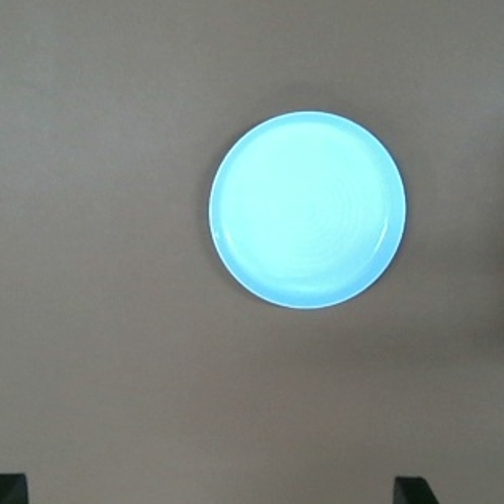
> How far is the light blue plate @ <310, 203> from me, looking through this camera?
23.5 inches
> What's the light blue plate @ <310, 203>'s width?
7.3 inches
